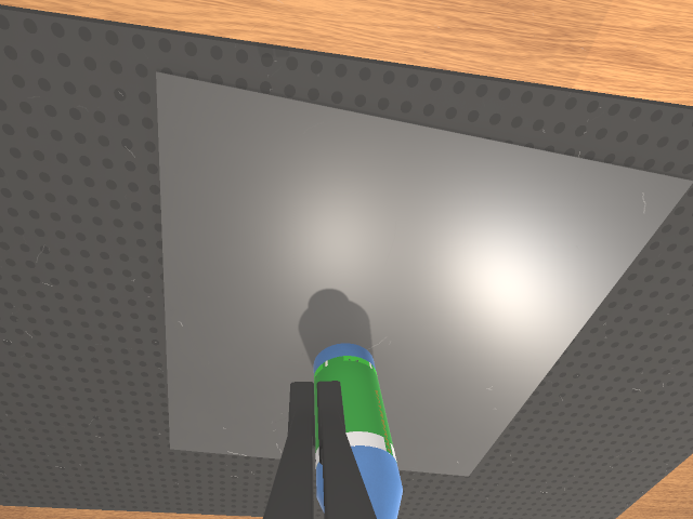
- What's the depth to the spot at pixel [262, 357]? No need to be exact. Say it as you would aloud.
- Twelve inches.
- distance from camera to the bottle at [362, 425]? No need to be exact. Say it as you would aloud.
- Nine inches.
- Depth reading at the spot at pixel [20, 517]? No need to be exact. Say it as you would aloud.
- Sixty-seven inches.
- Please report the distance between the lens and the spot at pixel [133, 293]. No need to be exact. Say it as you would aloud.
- Ten inches.
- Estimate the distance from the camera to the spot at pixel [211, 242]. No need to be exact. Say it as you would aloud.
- Nine inches.
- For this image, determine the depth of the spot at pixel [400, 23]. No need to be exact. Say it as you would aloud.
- Thirty-one inches.
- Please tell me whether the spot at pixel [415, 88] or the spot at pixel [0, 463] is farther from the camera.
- The spot at pixel [0, 463].
